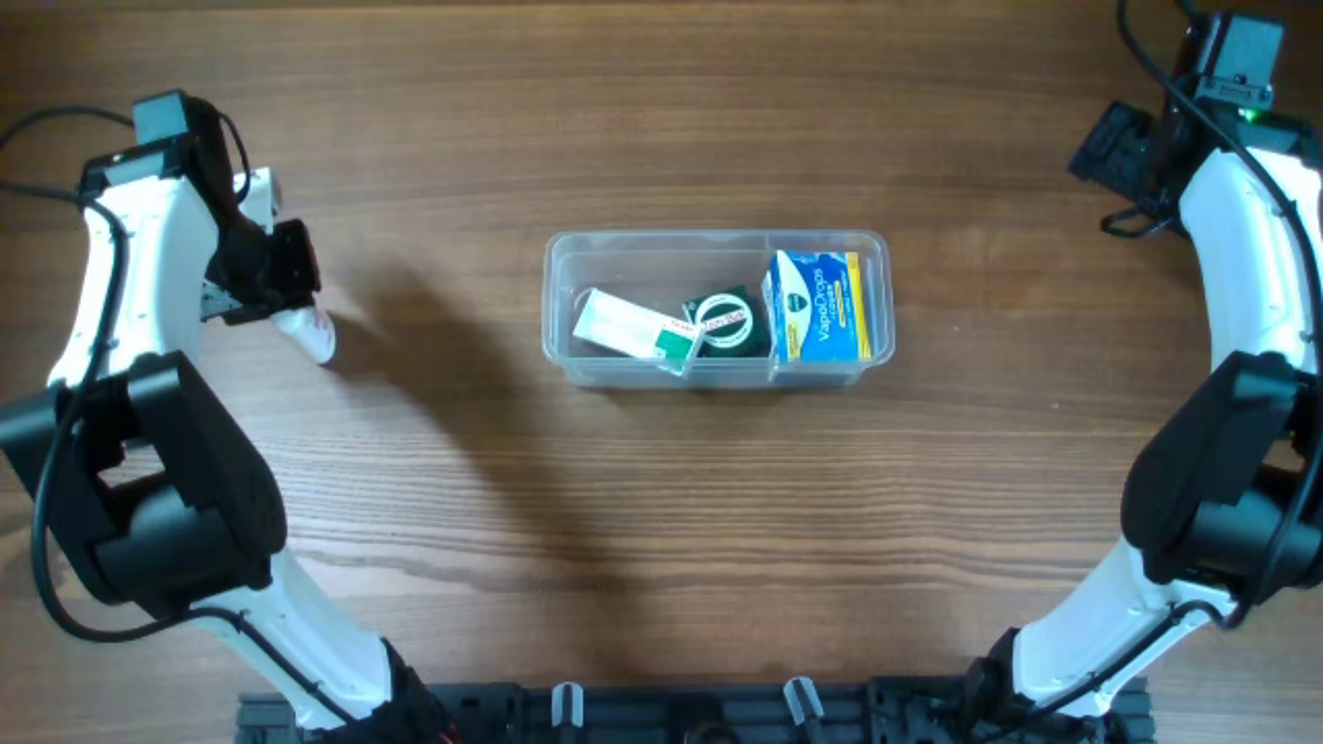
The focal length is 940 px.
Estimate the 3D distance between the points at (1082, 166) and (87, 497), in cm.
77.2
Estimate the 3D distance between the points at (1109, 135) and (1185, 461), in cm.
41.1
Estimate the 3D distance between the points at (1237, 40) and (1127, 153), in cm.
14.6
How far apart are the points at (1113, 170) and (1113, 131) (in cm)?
4.0
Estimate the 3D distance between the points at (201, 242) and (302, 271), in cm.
18.7
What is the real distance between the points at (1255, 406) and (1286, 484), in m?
0.07
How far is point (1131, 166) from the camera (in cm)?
77.7
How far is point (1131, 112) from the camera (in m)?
0.79
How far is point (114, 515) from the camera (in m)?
0.48
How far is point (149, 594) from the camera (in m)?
0.50
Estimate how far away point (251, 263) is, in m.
0.73
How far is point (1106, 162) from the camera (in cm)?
78.3
